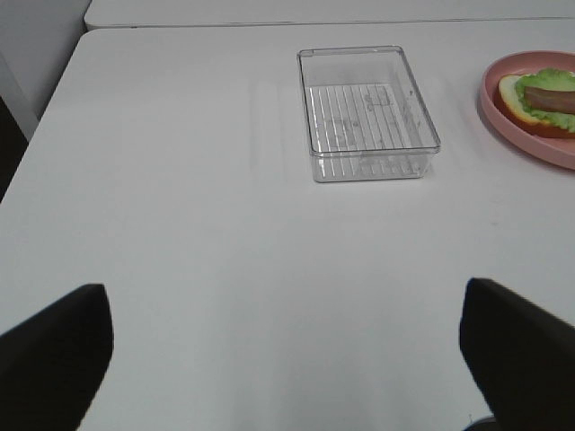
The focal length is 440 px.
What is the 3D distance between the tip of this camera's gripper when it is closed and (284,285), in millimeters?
283

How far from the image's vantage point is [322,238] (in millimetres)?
434

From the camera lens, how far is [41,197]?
46.6 centimetres

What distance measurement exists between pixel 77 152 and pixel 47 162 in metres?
0.033

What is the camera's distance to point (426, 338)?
36.8 cm

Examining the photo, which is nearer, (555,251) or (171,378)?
(171,378)

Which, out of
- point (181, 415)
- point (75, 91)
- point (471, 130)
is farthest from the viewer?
point (75, 91)

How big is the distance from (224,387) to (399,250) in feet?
0.659

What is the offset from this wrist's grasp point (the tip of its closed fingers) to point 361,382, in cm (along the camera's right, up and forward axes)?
(5.9, -11.3, 22.3)

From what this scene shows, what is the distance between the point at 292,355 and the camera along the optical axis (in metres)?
0.358

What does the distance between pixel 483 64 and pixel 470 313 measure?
59.9cm

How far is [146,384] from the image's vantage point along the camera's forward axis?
0.344 meters

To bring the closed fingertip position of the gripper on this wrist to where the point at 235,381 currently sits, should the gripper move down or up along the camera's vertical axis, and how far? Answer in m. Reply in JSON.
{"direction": "down", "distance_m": 0.112}

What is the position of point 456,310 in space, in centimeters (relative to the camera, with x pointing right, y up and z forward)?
(14.8, -9.9, 38.5)

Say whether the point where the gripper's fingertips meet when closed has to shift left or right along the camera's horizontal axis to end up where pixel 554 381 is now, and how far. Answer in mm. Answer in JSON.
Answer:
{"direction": "right", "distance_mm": 51}

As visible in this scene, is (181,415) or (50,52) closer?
(181,415)

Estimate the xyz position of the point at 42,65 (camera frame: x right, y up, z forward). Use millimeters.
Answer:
(-318, 171, 587)

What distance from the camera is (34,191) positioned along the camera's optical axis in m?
0.472

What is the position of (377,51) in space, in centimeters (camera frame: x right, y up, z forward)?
(11.7, 18.3, 56.5)

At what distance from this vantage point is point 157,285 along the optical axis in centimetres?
39.9

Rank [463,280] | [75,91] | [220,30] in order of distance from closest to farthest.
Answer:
[463,280] → [75,91] → [220,30]

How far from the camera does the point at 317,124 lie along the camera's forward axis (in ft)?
1.791

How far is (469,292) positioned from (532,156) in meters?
0.460

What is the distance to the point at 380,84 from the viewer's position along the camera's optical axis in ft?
1.957

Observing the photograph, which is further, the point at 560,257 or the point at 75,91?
the point at 75,91

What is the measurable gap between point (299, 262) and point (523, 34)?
530 mm

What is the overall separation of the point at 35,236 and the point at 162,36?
37.3 cm
